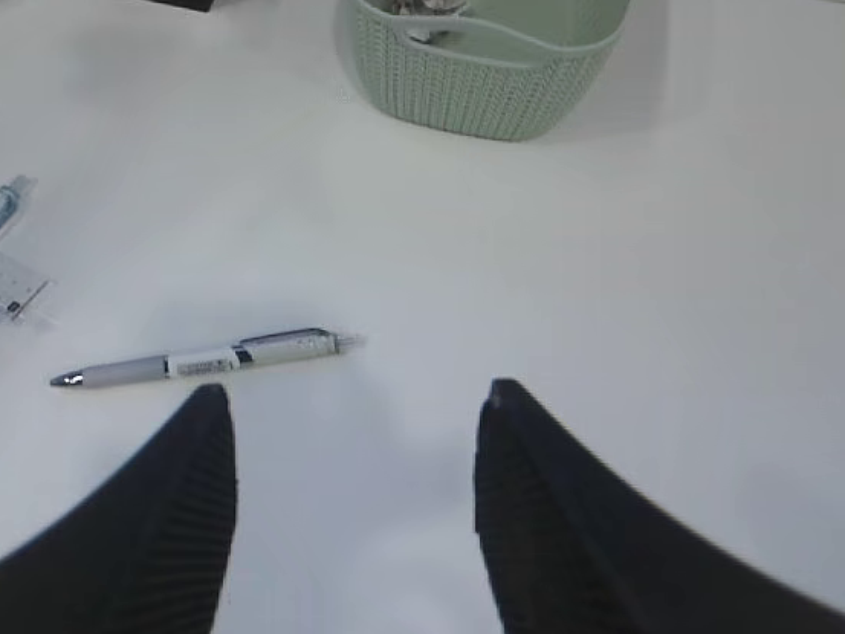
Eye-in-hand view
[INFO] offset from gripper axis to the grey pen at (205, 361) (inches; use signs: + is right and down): -2.7, 5.1
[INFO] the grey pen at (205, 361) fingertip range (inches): 10.2
